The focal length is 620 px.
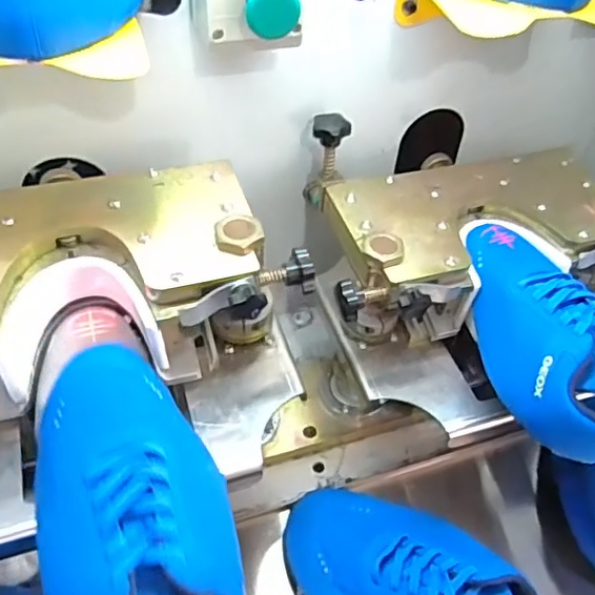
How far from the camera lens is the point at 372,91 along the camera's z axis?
0.619 m

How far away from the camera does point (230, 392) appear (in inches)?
20.18

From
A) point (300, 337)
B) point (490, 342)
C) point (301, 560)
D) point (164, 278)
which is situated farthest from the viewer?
point (300, 337)

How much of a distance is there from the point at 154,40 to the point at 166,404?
288 mm

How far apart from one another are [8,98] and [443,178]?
0.402m

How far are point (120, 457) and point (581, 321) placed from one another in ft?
1.188

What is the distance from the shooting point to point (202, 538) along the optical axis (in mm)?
402

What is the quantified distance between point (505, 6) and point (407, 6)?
0.359ft

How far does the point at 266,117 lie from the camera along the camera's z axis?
0.592 metres

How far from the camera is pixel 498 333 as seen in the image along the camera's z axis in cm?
52.3

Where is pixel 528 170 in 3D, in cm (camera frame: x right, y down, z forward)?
(24.4, -13.4, 65.0)

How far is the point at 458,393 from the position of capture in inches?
22.52

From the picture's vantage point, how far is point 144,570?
374mm

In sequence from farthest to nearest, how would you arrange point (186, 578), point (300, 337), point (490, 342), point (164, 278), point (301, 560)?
point (300, 337), point (301, 560), point (490, 342), point (164, 278), point (186, 578)

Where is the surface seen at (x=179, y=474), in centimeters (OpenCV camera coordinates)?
(-7.8, 11.7, 41.5)

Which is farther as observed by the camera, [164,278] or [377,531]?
[377,531]

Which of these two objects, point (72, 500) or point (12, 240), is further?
point (12, 240)

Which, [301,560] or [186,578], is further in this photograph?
[301,560]

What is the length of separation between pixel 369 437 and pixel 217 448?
0.890 feet

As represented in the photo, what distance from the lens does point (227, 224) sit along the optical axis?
1.553ft

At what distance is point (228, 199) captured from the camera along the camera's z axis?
20.09 inches

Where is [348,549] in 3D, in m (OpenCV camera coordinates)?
(0.047, 0.231, 0.572)

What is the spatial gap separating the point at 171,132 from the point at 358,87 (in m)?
0.187
